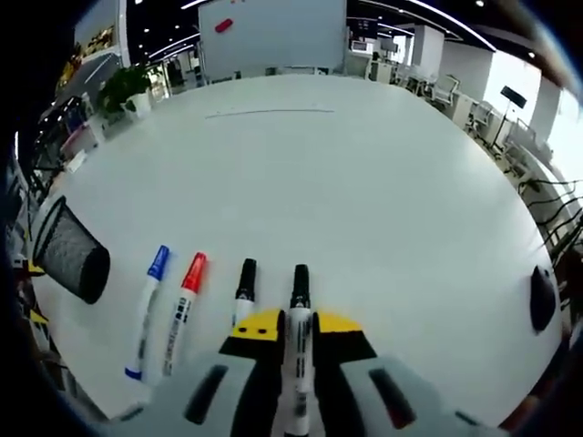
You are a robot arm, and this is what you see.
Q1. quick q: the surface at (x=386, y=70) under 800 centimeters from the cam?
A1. yep

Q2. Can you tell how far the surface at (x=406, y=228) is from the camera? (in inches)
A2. approximately 6.6 inches

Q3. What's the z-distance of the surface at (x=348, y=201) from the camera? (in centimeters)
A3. approximately 18.9 centimeters

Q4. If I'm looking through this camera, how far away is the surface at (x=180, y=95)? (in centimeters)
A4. approximately 68.4 centimeters

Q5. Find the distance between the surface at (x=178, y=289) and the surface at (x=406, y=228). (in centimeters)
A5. approximately 21.6 centimeters

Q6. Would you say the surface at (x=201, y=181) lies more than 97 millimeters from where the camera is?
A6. yep

